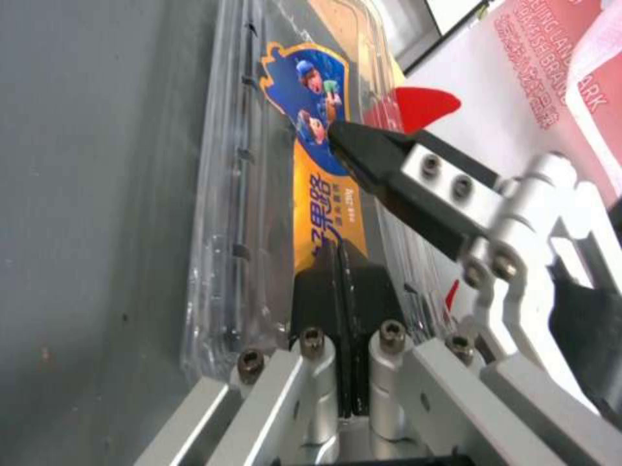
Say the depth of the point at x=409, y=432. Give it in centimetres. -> 9.7 cm.
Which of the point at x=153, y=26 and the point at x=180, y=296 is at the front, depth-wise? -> The point at x=180, y=296.
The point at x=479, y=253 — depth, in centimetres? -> 8.3 cm.
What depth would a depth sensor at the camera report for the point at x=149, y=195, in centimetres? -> 12.1 cm.
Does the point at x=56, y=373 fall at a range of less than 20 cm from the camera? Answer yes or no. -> Yes.
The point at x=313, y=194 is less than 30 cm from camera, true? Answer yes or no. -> Yes.
